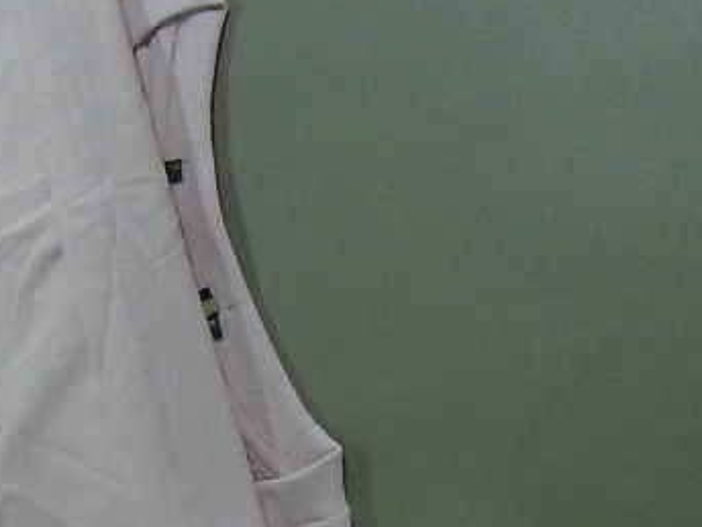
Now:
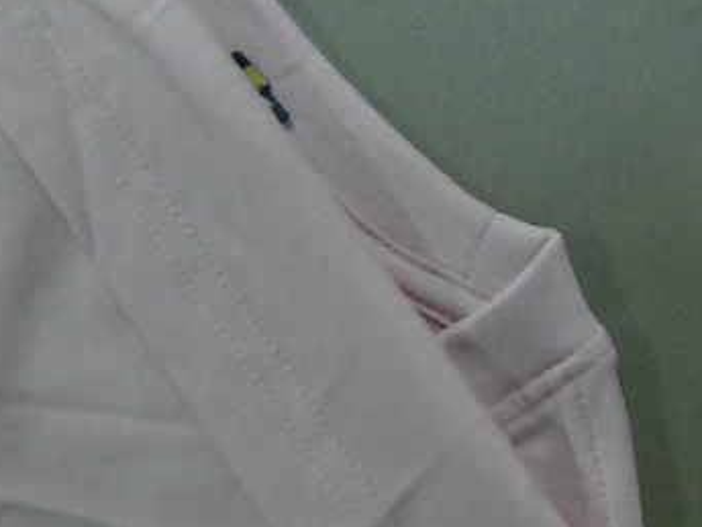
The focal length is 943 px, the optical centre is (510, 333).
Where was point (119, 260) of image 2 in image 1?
[111, 384]
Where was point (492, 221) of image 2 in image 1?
[310, 428]
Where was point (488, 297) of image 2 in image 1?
[293, 470]
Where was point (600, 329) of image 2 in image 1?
[346, 510]
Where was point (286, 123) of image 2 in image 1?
[219, 338]
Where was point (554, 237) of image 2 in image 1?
[337, 449]
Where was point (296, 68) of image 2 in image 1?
[236, 306]
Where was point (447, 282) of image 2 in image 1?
[275, 454]
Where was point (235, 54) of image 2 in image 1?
[204, 290]
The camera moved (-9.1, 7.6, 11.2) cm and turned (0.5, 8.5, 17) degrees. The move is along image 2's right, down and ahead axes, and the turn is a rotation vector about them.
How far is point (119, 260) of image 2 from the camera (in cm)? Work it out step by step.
Match in image 1: (111, 384)
Lens distortion: small
Corrected for the turn = (111, 384) rotated by (-0.5, -8.5, -17) degrees = (-27, 541)
Shift in y = 541 − 260 = 281 px
Pixels from centre = 541 − 333 = 208 px
Depth = (focal length × move down − pixels from centre × move ahead) ÷ shift = (943 × 7.6 − 208 × 11.2) ÷ 281 = (7166.8 − 2329.6) ÷ 281 = 4837.2 ÷ 281 = 17.2 cm
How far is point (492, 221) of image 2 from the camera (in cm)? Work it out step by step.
Match in image 1: (310, 428)
Lens distortion: small
Corrected for the turn = (310, 428) rotated by (-0.5, -8.5, -17) degrees = (200, 518)
Shift in y = 518 − 221 = 297 px
Pixels from centre = 518 − 333 = 185 px
Depth = (focal length × move down − pixels from centre × move ahead) ÷ shift = (943 × 7.6 − 185 × 11.2) ÷ 297 = (7166.8 − 2072) ÷ 297 = 5094.8 ÷ 297 = 17.2 cm
